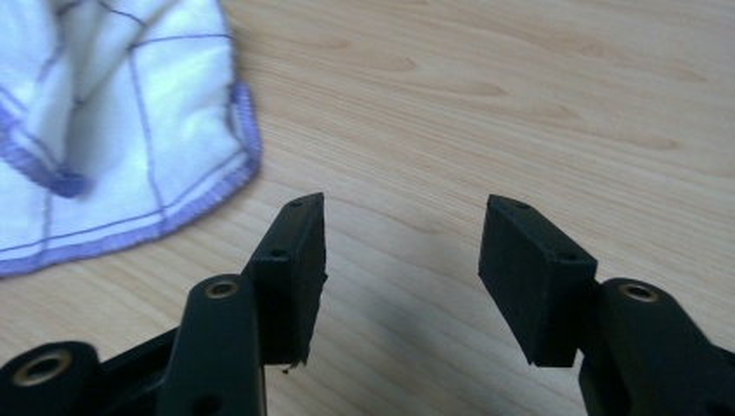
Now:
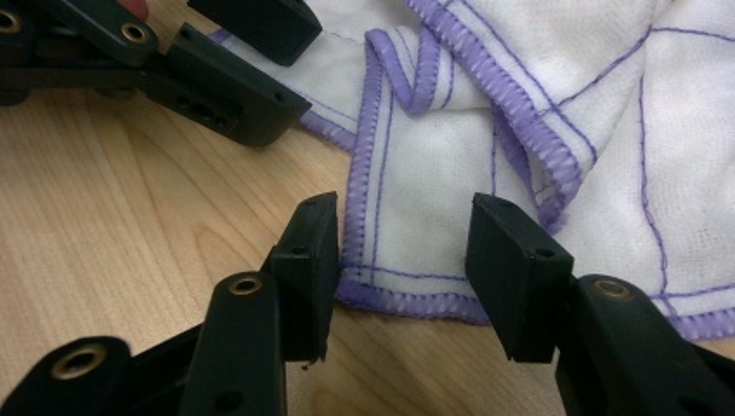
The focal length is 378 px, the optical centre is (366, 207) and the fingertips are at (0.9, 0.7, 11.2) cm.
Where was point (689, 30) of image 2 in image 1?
[166, 37]
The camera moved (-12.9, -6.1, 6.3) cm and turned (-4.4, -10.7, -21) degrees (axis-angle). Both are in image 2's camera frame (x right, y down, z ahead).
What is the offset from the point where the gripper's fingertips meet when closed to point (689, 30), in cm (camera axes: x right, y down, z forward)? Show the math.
In image 1: (166, 37)
Lens distortion: small
Without the rotation = (166, 37) rotated by (4.4, 10.7, 21) degrees = (317, -35)
Disparity in x = 317 - 689 = -372 px
Pixels from centre = 317 - 366 = -49 px
Depth = (focal length * move right - pixels from centre * move ahead) / disparity = (378 * (-12.9) - (-49) * 6.3) / (-372) = (-4876.2 - (-308.7)) / (-372) = -4567.5 / (-372) = 12.3 cm
Right of the camera = (x - centre x) * depth / focal length = (689 - 366) * 12.3 / 378 = 10.5 cm
Down from the camera = (y - centre y) * depth / focal length = (30 - 207) * 12.3 / 378 = -5.8 cm
From the fingertips = (right, down, depth) - fingertips = (10.5, -5.8, 12.3) - (0.9, 0.7, 11.2) = (9.6, -6.5, 1.1) cm
Is that point where the fingertips would close? no
